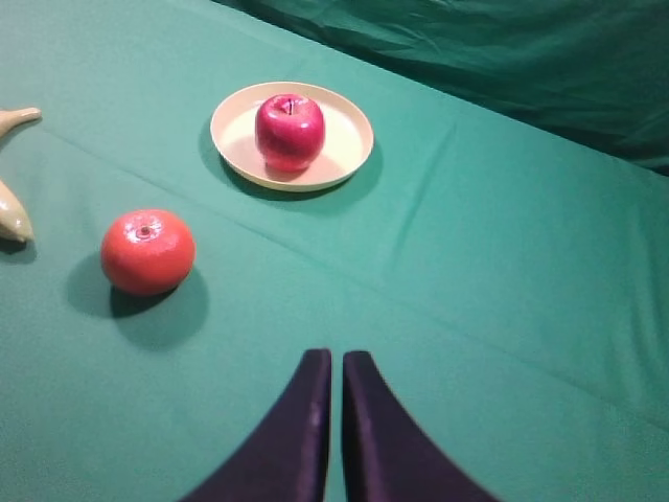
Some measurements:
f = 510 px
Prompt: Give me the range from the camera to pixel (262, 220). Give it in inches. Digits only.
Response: 20.5

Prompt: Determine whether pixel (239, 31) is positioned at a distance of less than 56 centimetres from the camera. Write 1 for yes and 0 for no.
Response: 0

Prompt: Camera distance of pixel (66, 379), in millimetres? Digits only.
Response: 394

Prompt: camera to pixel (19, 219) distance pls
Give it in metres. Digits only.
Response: 0.447

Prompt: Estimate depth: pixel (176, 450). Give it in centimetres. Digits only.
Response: 37.1

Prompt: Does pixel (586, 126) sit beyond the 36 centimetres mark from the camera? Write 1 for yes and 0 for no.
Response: 1

